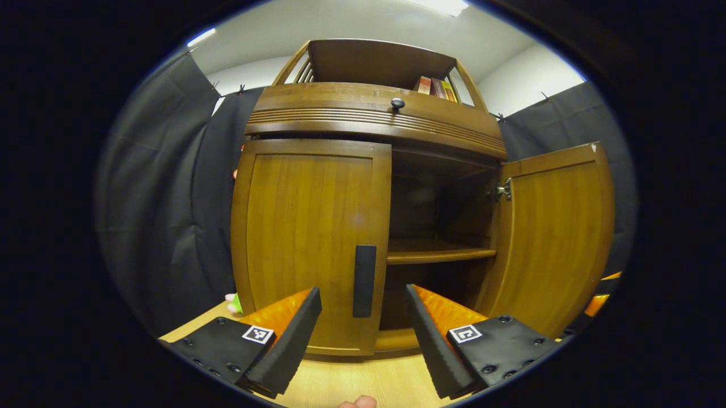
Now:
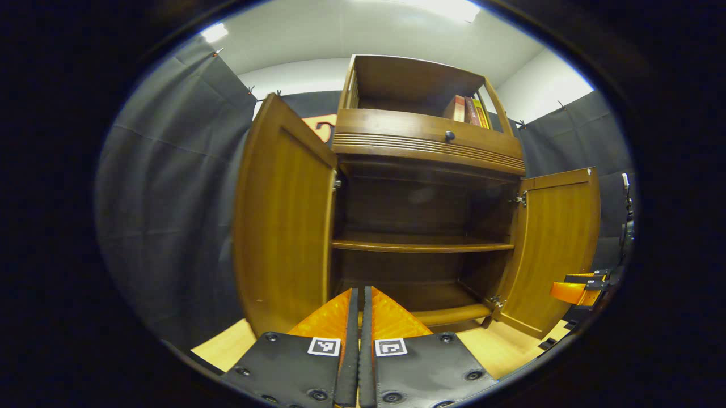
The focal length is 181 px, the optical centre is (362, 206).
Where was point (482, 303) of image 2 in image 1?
hidden
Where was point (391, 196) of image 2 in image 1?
hidden
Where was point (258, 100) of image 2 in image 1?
[222, 95]
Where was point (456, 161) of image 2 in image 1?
[408, 136]
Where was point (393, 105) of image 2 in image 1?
hidden
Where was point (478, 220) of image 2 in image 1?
[449, 219]
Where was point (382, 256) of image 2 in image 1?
hidden
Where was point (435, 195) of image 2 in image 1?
[396, 191]
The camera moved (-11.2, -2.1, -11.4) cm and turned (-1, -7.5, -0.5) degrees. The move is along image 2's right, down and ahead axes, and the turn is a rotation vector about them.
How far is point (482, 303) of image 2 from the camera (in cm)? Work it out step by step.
In image 1: hidden, so can't triangulate
Depth ≈ 46.8 cm
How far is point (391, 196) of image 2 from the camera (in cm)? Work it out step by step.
In image 1: hidden, so can't triangulate
Depth ≈ 77.4 cm
